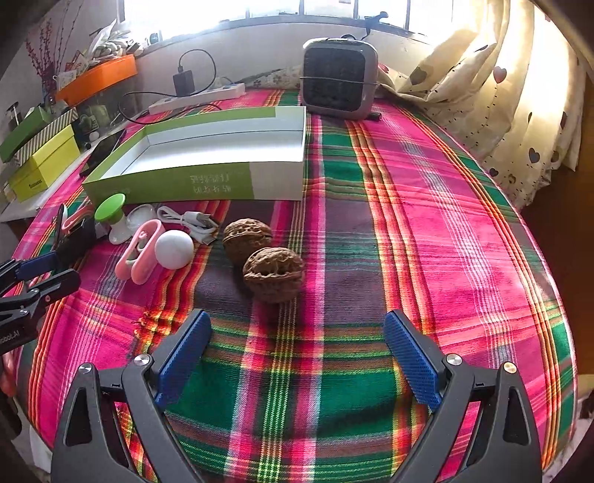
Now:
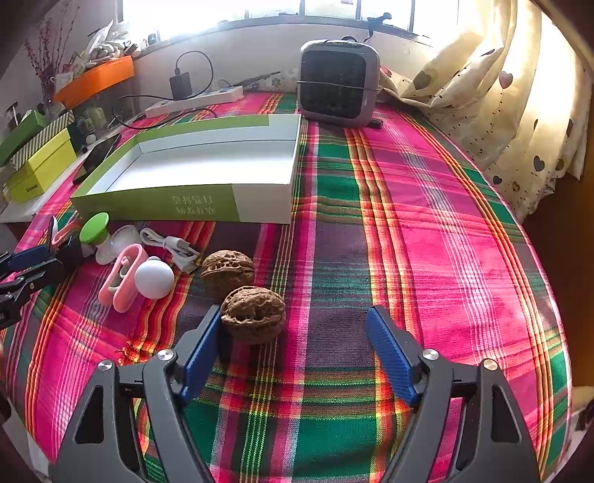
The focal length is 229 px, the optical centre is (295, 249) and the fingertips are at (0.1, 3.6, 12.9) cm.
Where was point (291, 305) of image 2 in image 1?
[307, 269]
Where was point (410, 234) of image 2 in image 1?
[411, 210]
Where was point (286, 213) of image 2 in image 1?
[298, 189]
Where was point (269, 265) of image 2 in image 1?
[284, 235]
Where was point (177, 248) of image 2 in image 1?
[196, 221]
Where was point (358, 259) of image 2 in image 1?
[365, 230]
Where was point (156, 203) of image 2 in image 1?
[171, 183]
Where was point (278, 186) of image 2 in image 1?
[293, 163]
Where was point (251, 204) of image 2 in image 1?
[266, 181]
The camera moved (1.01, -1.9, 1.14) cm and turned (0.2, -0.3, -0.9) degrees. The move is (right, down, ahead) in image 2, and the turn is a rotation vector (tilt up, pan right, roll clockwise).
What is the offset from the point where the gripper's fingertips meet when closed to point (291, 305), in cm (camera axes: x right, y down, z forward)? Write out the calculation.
Same point in image 1: (307, 269)
Lens distortion: small
Corrected for the turn = (307, 269) rotated by (-0.2, 0.3, 0.9) degrees = (308, 270)
Parallax in y = 270 - 305 = -35 px
Pixels from centre = 270 - 249 = 21 px
Depth = (focal length * move down - pixels from centre * move ahead) / parallax = (229 * (-1.9) - 21 * 1.14) / (-35) = (-435.1 - 23.94) / (-35) = -459.04 / (-35) = 13.1 cm
Right of the camera = (x - centre x) * depth / focal length = (291 - 295) * 13.1 / 229 = -0.2 cm
Down from the camera = (y - centre y) * depth / focal length = (305 - 249) * 13.1 / 229 = 3.2 cm
From the fingertips = (right, down, depth) - fingertips = (-0.2, 3.2, 13.1) - (0.1, 3.6, 12.9) = (-0.3, -0.4, 0.2) cm
Is that point where the fingertips would close? yes
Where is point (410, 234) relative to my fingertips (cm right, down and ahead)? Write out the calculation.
Same point in image 1: (411, 210)
Lens distortion: too large to triangulate
Estimated depth ~ 16.0 cm
Right of the camera ~ 8.8 cm
Down from the camera ~ -1.1 cm
From the fingertips = (right, down, depth) - fingertips = (8.8, -1.1, 16.0) - (0.1, 3.6, 12.9) = (8.7, -4.7, 3.1) cm
Is that point where the fingertips would close? no
